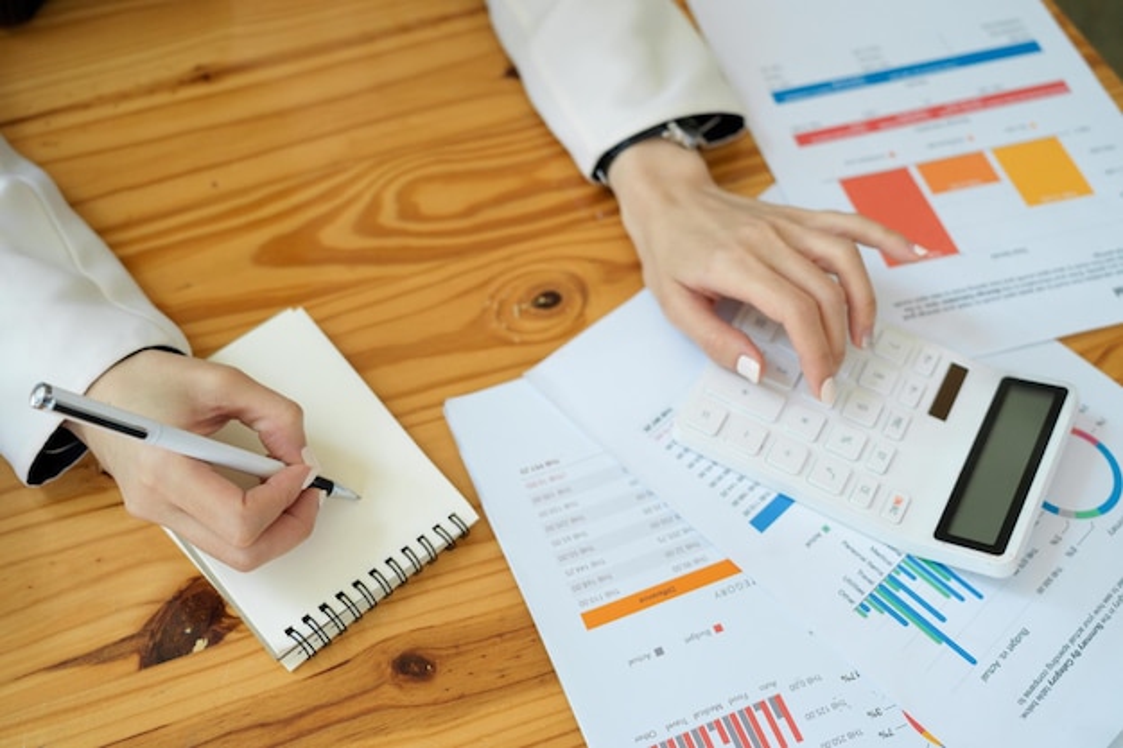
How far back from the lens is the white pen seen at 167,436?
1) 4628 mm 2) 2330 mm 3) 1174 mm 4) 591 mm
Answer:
4
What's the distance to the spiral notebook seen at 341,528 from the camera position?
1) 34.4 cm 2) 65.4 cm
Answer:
2
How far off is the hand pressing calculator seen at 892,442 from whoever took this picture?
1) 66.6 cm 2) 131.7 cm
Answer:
1
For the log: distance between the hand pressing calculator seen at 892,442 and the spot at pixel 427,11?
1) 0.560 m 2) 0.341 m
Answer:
2
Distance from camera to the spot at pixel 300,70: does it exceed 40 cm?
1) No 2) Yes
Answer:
2
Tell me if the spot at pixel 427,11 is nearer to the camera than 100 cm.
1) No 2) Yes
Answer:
2
